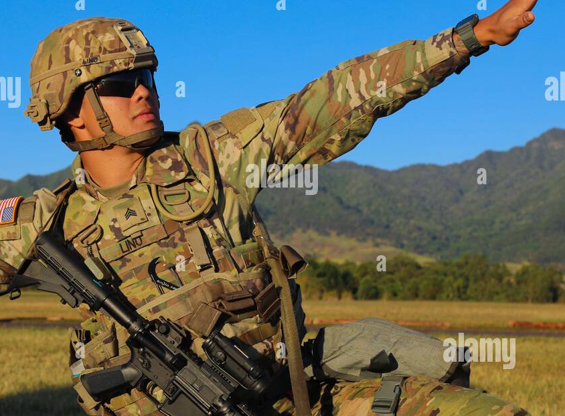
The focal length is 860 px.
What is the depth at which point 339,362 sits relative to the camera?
4.44 meters

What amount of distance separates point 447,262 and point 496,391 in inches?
2477

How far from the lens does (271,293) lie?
4324 mm

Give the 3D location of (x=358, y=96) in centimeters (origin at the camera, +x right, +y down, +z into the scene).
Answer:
(37, -55, 421)

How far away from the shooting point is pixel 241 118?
14.9 ft

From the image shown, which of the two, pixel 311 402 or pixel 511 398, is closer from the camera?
pixel 311 402

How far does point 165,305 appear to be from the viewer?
4.34 metres

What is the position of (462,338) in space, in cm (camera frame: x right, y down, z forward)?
(443, 322, 2111)

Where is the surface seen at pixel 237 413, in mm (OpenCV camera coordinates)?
(-217, 985, 4105)

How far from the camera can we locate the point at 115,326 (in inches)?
174

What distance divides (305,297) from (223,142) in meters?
52.5

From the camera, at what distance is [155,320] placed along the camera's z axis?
4.27 metres

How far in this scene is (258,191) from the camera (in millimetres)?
4566

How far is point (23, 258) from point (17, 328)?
23.4 meters

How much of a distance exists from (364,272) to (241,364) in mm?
61103

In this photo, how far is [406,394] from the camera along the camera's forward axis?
13.7ft

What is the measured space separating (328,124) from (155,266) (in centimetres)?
117

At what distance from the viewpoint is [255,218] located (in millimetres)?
4742

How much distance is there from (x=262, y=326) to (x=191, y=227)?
625 millimetres

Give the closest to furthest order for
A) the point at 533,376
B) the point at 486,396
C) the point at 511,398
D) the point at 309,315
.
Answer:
the point at 486,396
the point at 511,398
the point at 533,376
the point at 309,315

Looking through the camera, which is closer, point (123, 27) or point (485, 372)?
point (123, 27)

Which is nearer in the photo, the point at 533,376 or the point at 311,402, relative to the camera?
the point at 311,402

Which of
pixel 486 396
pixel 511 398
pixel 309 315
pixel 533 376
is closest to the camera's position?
pixel 486 396
